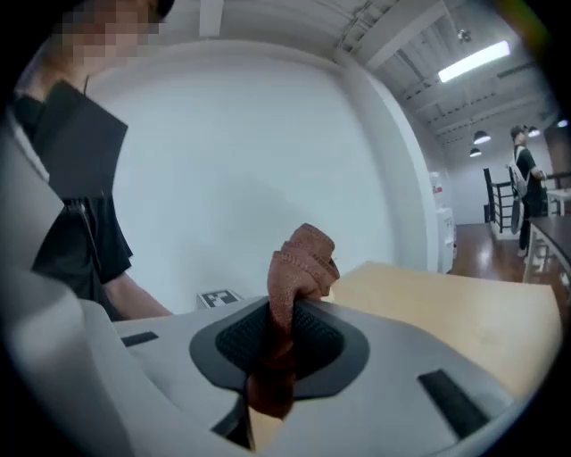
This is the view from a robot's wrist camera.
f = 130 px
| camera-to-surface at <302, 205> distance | 25.4 inches |
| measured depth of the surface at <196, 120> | 19.0 inches |
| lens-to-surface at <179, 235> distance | 17.7 inches |
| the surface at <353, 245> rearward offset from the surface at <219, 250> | 10.2 inches |
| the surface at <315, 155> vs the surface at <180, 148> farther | the surface at <315, 155> |
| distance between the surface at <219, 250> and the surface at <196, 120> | 25.4 inches |
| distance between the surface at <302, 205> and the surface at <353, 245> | 16.2 inches |
